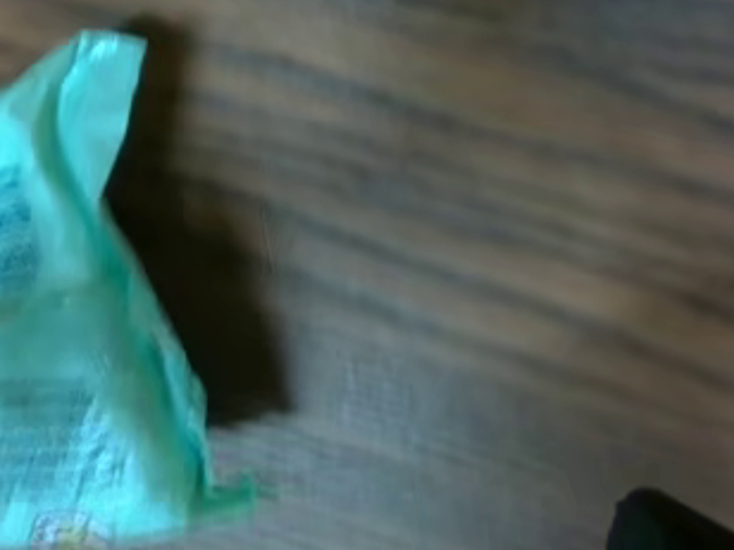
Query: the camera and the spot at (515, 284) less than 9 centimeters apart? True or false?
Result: false
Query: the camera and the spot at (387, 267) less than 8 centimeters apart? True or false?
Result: false
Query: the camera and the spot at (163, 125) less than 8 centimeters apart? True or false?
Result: false
